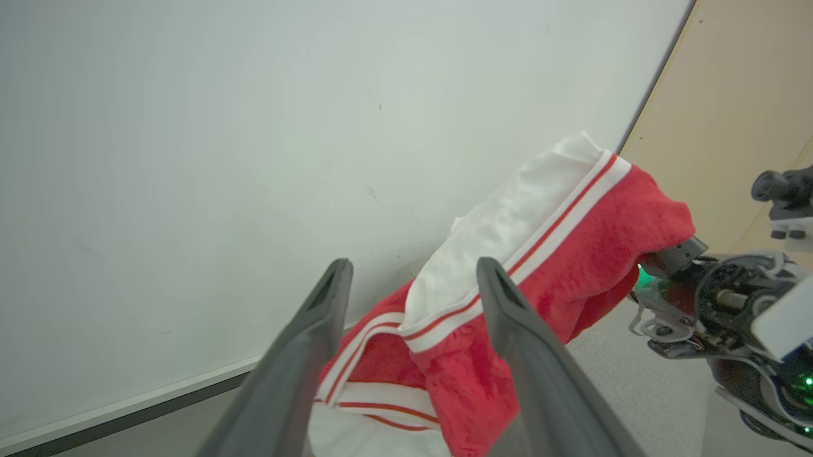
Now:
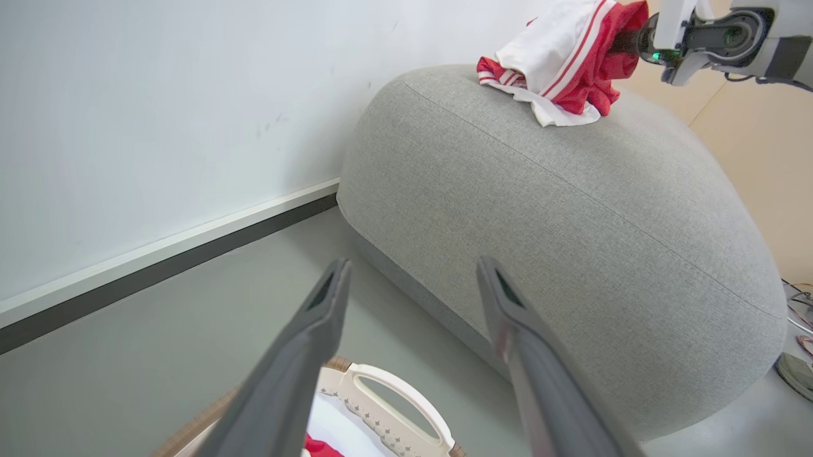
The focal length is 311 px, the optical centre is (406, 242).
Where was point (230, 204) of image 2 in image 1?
hidden
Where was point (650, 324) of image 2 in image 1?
out of view
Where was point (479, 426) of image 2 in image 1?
out of view
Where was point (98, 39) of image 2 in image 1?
[244, 273]
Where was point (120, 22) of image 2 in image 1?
[256, 265]
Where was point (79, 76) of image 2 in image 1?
[232, 289]
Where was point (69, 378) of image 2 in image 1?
out of view
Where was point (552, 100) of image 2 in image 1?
hidden
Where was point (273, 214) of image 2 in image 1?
hidden
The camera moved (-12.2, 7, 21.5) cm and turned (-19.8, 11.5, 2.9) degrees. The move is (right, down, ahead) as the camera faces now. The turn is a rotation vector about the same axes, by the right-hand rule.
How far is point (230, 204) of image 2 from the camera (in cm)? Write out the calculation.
Same point in image 1: hidden, so can't triangulate
Depth by eye: about 46.8 cm
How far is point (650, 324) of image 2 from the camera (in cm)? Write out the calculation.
Same point in image 1: out of view, so can't triangulate
Depth by eye: about 29.6 cm
